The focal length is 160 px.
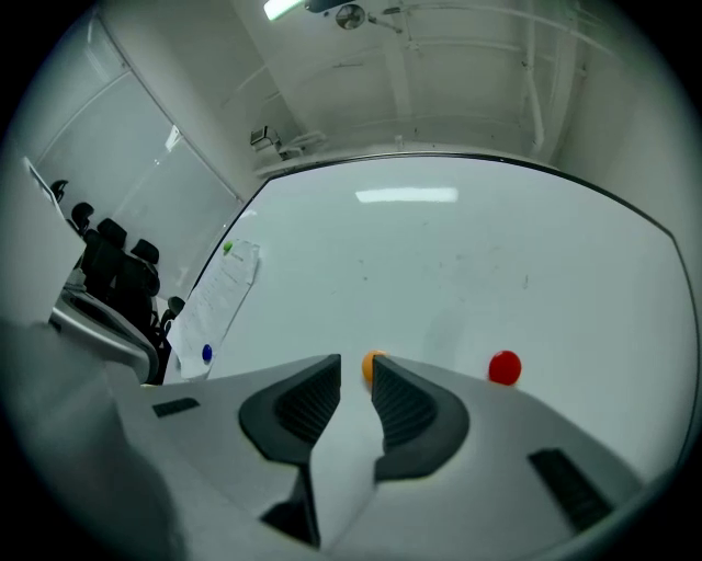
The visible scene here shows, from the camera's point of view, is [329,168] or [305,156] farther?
[305,156]

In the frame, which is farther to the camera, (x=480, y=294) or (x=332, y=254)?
(x=332, y=254)

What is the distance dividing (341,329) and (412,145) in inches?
57.90

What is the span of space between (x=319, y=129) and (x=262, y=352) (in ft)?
8.808

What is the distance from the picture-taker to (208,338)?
236 millimetres

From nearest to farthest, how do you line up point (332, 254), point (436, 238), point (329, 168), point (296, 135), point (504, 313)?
1. point (504, 313)
2. point (436, 238)
3. point (332, 254)
4. point (329, 168)
5. point (296, 135)

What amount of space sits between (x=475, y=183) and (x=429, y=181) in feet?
0.218

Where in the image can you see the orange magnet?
(370,365)

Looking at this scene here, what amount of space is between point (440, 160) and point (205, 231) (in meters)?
2.396

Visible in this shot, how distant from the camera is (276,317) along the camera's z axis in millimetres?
200

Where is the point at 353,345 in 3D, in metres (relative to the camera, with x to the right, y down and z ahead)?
(-0.001, 0.066, 0.152)

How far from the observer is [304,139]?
159.1cm

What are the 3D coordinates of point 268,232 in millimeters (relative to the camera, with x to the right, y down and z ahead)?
(-170, -87, 301)

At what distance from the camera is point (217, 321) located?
9.63 inches

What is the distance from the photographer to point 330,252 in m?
0.215

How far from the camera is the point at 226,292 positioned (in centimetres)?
27.1

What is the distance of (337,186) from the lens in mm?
285

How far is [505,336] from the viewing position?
0.106 meters
